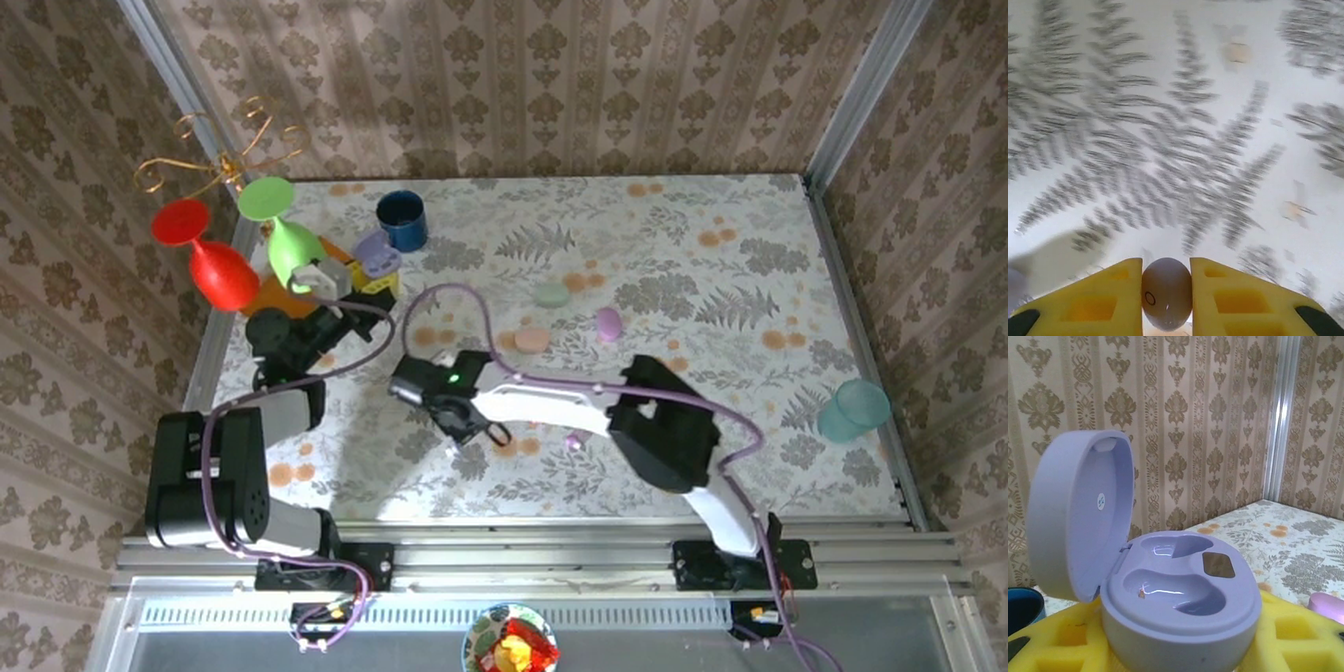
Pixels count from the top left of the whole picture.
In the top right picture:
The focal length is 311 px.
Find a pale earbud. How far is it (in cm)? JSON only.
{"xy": [1167, 291], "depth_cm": 8.4}
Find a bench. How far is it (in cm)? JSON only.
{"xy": [1145, 85], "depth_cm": 11.8}
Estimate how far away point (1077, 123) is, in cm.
11.5
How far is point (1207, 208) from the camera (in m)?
0.130
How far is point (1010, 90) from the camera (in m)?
0.108
